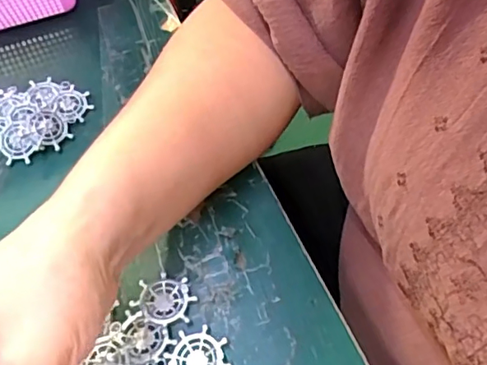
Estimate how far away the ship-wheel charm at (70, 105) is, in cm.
36.0
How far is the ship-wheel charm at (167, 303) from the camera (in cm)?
27.5
